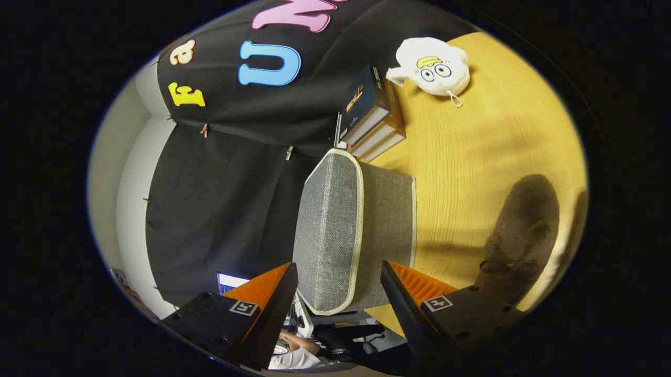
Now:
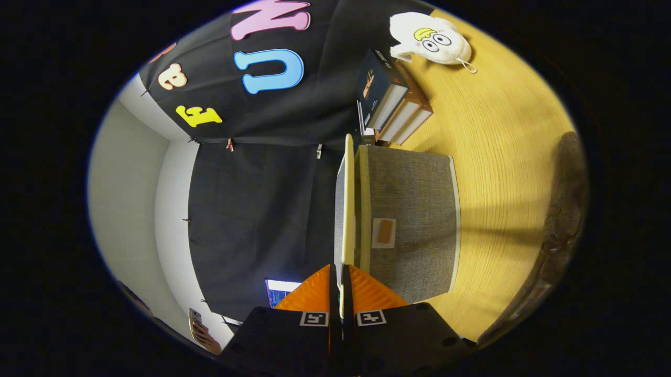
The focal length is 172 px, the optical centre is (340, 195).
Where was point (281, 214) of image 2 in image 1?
[239, 210]
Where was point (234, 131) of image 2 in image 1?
[213, 117]
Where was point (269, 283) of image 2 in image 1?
[221, 277]
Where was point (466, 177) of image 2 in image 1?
[421, 200]
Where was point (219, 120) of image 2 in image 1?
[202, 104]
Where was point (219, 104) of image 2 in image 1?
[208, 88]
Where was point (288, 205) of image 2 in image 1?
[247, 201]
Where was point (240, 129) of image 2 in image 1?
[219, 117]
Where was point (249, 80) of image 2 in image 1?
[245, 71]
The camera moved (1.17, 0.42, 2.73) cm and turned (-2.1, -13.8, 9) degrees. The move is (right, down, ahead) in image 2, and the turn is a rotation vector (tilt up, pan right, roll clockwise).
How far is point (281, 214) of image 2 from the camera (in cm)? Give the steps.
Same point in image 1: (239, 210)
Lens distortion: too large to triangulate
Estimated depth ≈ 112.7 cm
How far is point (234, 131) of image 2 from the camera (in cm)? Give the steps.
Same point in image 1: (213, 117)
Lens distortion: too large to triangulate
Estimated depth ≈ 105.6 cm
